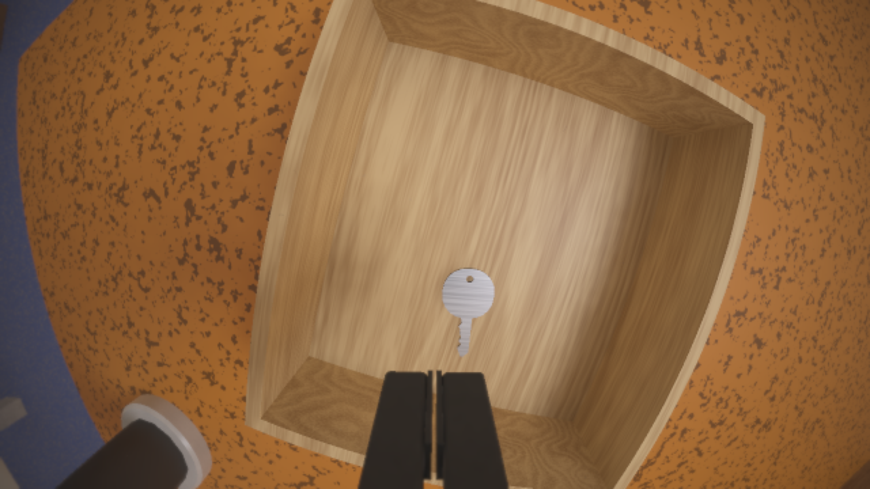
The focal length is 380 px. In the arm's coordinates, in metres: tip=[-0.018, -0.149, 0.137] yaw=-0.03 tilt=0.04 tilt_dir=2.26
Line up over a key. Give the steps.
Key: pixel (466, 299)
Spot straight below the gripper: (439, 304)
Gap right in the image: about 0.015 m
Gap up in the image: about 0.003 m
Image right, in the arm's axes = (cos(yaw), sin(yaw)) = (cos(-0.03), sin(-0.03)) = (1.000, -0.030)
Image up, in the arm's axes = (-sin(yaw), cos(yaw)) = (0.030, 1.000)
Move = gap right * image right + gap up * image up = 0.015 * (1.000, -0.030) + 0.003 * (0.030, 1.000) = (0.015, 0.003) m
New position = tip + move = (-0.018, -0.149) + (0.015, 0.003) = (-0.003, -0.146) m
Distance to move = sqrt(0.015^2 + 0.003^2) = 0.015 m
Already lined up (within 0.02 m)? 0.015 < 0.02, so yes
